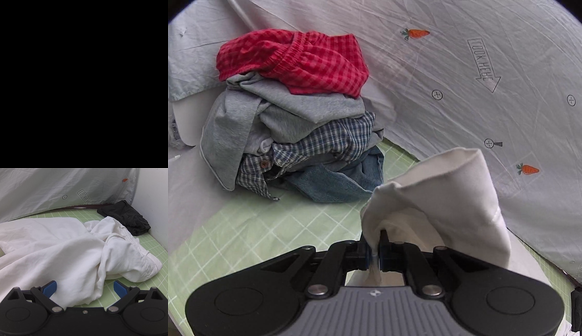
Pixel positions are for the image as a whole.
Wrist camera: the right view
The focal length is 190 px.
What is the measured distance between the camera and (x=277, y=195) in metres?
0.330

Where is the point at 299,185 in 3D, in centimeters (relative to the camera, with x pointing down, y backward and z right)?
(-0.6, -31.3, -12.8)

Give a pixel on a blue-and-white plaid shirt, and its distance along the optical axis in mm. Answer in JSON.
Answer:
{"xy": [328, 140], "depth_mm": 289}

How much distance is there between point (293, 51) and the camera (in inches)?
8.14

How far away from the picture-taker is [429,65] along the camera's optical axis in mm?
406

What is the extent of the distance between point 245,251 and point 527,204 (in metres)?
0.694

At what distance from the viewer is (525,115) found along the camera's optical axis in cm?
35.1

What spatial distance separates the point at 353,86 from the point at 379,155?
0.678 ft

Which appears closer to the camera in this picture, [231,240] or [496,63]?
[231,240]

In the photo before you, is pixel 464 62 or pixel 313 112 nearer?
pixel 313 112

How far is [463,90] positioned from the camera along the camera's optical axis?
1.338 ft

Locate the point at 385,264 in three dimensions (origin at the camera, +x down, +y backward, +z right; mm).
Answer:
(41, -99, 6)

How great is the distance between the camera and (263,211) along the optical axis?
0.299 meters

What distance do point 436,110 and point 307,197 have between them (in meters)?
0.392

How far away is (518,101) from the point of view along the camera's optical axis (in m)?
0.344

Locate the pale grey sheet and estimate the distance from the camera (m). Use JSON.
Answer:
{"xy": [478, 77], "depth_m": 0.369}

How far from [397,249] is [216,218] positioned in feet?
1.067

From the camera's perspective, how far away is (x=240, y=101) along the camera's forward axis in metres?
0.211

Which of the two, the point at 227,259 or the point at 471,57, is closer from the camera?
the point at 227,259
